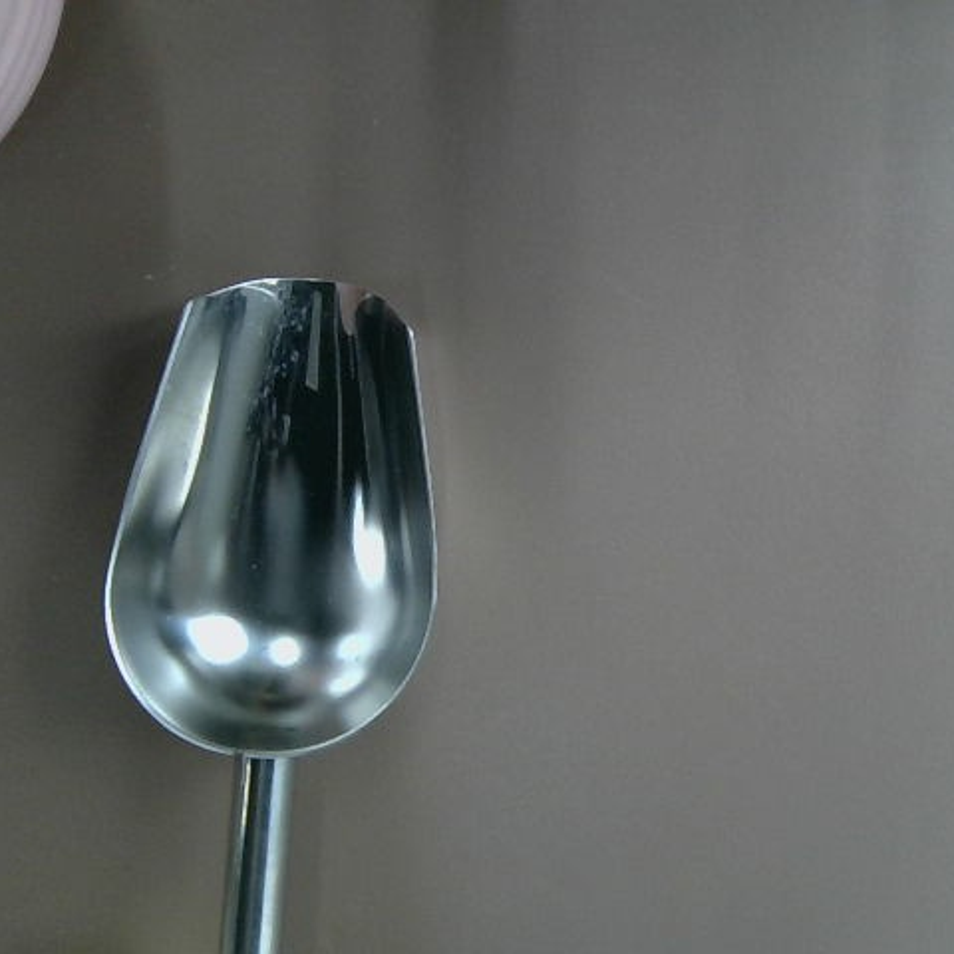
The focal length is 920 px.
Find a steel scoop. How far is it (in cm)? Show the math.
Position in the image: (271, 577)
Edges: (108, 577), (420, 650)
Apparent size = sqrt((420 - 108)**2 + (650 - 577)**2) = 320 px
Physical size ~ 9.6 cm
Depth = focal length * physical size / apparent size = 920 * 9.6 / 320 = 27.6 cm
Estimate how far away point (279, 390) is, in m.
0.289
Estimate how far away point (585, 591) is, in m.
0.332
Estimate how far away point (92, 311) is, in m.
0.301
